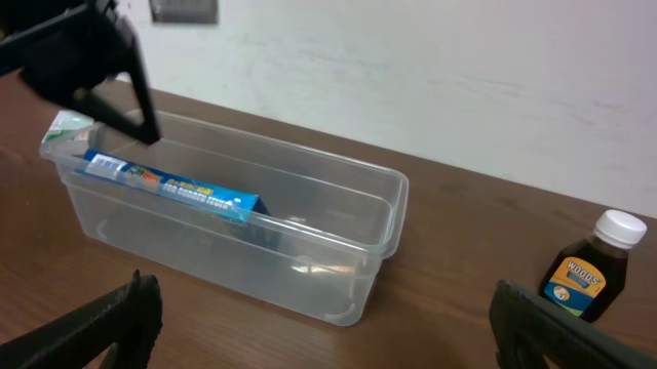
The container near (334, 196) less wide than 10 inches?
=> Yes.
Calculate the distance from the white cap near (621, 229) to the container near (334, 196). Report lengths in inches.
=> 9.7 inches.
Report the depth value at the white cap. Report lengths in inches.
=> 10.5 inches.
